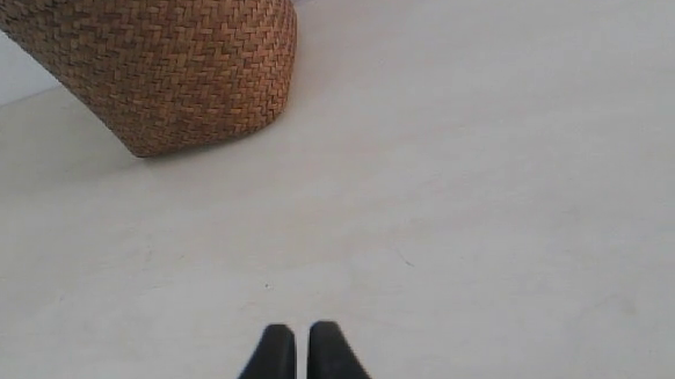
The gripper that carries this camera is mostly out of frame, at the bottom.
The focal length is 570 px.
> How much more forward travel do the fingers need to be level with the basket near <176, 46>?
About 33.4 cm.
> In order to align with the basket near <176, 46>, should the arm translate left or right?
Going by the photo, left.
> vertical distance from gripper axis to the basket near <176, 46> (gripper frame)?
Move 3.9 cm up.
